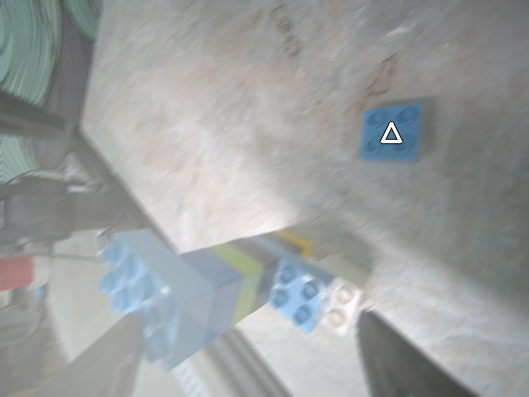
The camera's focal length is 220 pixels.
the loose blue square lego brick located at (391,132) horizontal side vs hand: right
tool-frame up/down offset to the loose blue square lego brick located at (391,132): up: 5.9 centimeters
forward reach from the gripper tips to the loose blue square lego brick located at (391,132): 8.1 centimeters
